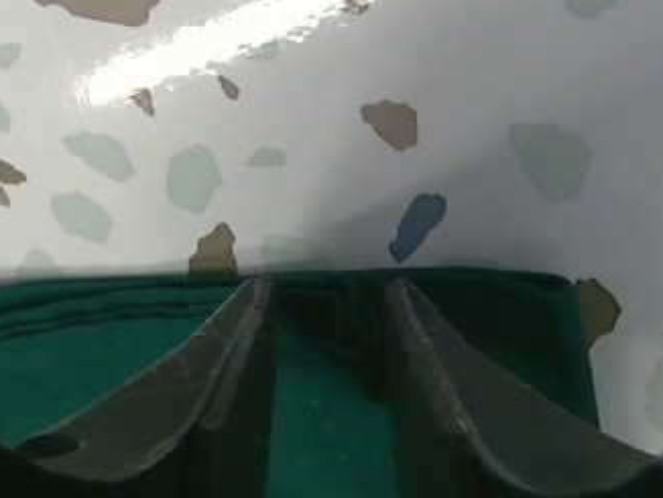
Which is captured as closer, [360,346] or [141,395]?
[141,395]

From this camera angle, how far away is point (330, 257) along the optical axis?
0.16 metres

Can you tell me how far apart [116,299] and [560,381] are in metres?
0.10

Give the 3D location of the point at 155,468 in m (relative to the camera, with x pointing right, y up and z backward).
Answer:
(-0.014, -0.017, -0.063)

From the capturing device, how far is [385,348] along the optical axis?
0.15 metres

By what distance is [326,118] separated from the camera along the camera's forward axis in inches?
5.66

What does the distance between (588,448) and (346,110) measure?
0.08 metres

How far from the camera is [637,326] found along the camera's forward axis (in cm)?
14.0

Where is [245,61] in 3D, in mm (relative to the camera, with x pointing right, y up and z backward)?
(-16, 34, -145)

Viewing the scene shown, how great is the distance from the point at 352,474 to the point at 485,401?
0.292ft

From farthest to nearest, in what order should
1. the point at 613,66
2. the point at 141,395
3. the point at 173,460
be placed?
the point at 613,66 > the point at 141,395 > the point at 173,460

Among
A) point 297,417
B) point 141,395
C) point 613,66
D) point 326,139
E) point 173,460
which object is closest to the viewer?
point 173,460

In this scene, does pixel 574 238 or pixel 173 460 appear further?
pixel 574 238

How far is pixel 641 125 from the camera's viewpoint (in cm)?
12.5

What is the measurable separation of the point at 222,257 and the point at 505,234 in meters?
0.06

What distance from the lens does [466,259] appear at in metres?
0.15

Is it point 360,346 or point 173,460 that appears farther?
point 360,346

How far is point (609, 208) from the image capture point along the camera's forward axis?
0.13m

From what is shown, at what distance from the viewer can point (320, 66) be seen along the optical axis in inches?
5.50

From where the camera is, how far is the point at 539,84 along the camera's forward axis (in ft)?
0.42

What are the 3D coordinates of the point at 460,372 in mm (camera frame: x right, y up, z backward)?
(15, -15, -97)

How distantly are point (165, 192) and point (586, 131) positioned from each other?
3.30 inches

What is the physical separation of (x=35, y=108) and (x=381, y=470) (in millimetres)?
105
